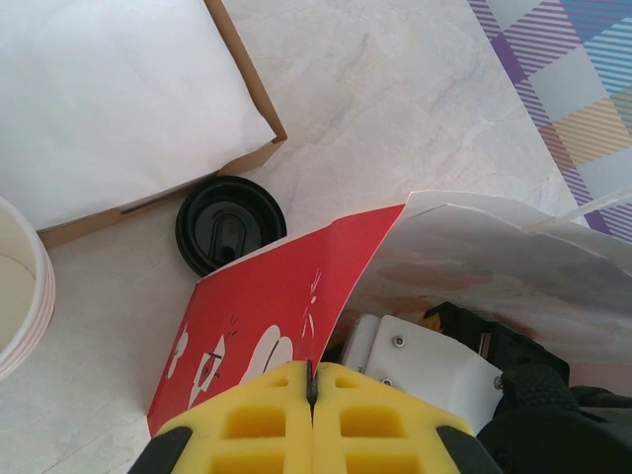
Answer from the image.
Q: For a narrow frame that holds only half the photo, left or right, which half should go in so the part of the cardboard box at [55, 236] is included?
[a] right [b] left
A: b
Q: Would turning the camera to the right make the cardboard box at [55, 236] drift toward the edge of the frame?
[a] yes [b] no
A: a
